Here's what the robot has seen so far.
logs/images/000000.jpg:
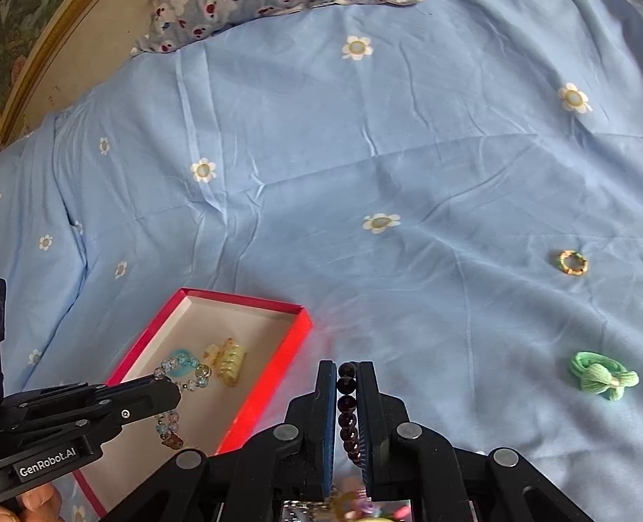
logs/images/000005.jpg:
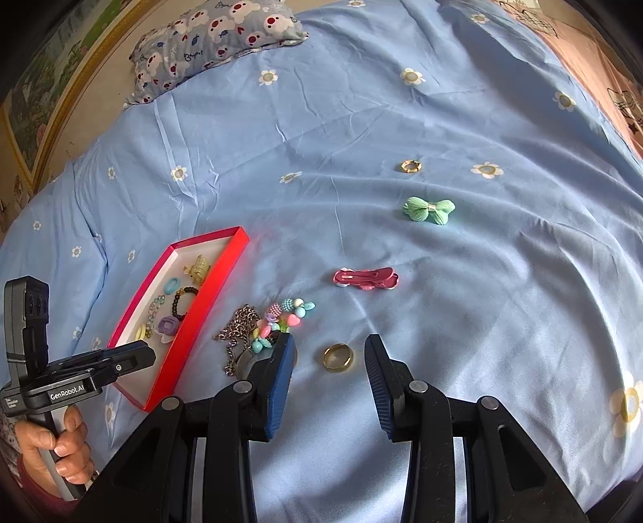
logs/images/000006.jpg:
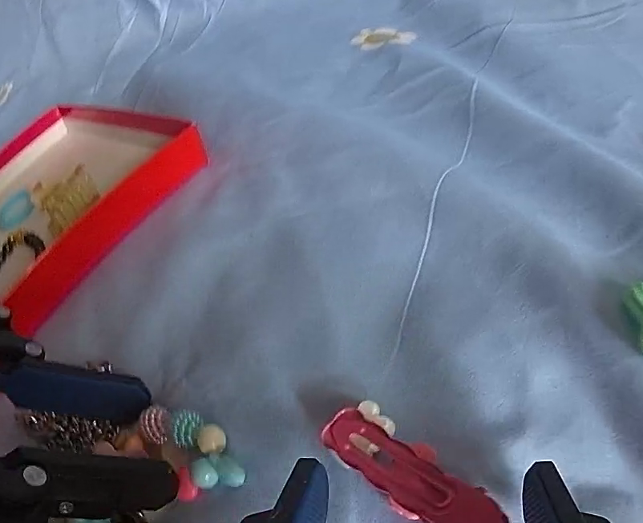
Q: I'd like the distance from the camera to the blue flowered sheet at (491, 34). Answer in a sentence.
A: The range from the camera to the blue flowered sheet at (491, 34) is 0.296 m.
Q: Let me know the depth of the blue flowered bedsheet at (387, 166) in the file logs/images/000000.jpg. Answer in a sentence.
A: The camera depth at the blue flowered bedsheet at (387, 166) in the file logs/images/000000.jpg is 0.416 m.
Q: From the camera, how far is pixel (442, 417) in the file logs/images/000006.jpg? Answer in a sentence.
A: Pixel (442, 417) in the file logs/images/000006.jpg sits 0.136 m from the camera.
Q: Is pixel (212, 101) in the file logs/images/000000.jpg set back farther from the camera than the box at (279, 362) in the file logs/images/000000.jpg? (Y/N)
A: Y.
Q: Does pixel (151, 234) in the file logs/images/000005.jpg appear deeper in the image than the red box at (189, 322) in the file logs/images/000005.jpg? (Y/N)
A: Y.
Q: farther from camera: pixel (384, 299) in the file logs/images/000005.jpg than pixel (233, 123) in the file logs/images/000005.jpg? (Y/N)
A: N.
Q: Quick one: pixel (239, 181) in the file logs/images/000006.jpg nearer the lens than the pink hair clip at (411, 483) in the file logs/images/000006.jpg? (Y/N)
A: N.
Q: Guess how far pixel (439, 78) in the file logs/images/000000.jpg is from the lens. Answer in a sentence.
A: Judging by eye, pixel (439, 78) in the file logs/images/000000.jpg is 0.374 m from the camera.
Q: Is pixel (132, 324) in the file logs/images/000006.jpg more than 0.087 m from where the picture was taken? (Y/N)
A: Y.
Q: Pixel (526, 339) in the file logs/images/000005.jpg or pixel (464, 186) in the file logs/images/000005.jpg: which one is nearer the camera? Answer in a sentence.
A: From the camera's viewpoint, the closer of pixel (526, 339) in the file logs/images/000005.jpg and pixel (464, 186) in the file logs/images/000005.jpg is pixel (526, 339) in the file logs/images/000005.jpg.
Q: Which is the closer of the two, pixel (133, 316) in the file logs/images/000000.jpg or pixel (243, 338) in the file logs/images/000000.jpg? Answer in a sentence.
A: When pixel (133, 316) in the file logs/images/000000.jpg and pixel (243, 338) in the file logs/images/000000.jpg are compared by distance to the camera, the closer is pixel (243, 338) in the file logs/images/000000.jpg.
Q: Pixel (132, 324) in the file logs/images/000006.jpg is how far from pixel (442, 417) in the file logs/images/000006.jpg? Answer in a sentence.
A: The direct distance between pixel (442, 417) in the file logs/images/000006.jpg and pixel (132, 324) in the file logs/images/000006.jpg works out to 0.137 m.
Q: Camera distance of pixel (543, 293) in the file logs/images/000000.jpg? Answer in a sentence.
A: The estimated depth of pixel (543, 293) in the file logs/images/000000.jpg from the camera is 0.210 m.
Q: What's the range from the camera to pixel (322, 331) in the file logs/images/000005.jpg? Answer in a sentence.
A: Along the camera's viewing axis, pixel (322, 331) in the file logs/images/000005.jpg is 0.200 m out.
